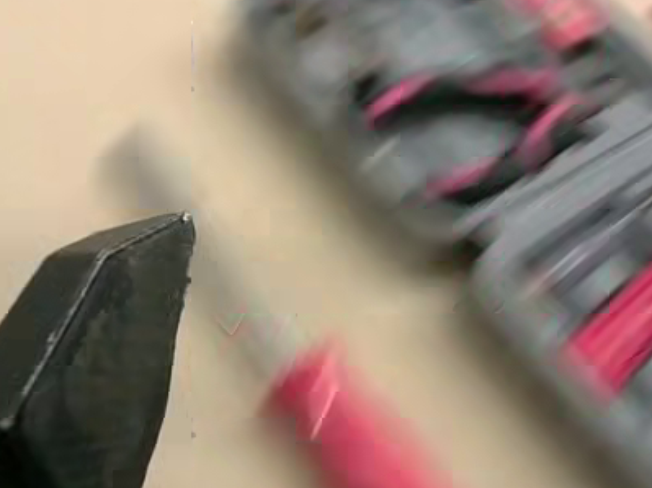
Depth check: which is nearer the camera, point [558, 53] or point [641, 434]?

point [641, 434]

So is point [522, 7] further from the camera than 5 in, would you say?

yes

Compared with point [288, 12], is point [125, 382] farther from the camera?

no

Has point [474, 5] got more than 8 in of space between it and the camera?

yes

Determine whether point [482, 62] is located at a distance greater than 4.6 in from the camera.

yes

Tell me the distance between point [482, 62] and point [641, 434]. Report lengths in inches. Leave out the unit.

6.3

